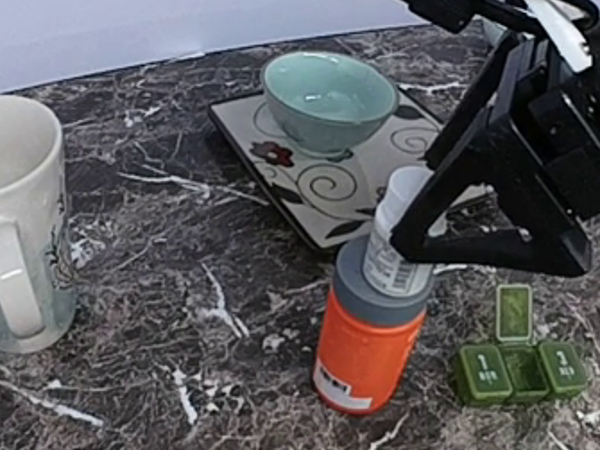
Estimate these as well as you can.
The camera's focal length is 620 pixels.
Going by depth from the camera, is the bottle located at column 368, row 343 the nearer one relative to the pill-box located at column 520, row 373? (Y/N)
Y
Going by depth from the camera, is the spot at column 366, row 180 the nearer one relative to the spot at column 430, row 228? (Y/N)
N
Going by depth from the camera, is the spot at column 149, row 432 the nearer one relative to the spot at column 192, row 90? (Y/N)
Y
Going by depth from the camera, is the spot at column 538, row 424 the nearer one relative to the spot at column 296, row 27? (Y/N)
Y
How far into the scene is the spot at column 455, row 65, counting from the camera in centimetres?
74.0 centimetres
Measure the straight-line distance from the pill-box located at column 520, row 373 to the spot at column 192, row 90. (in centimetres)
41.7 centimetres
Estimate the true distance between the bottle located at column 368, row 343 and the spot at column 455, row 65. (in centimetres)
52.6 centimetres
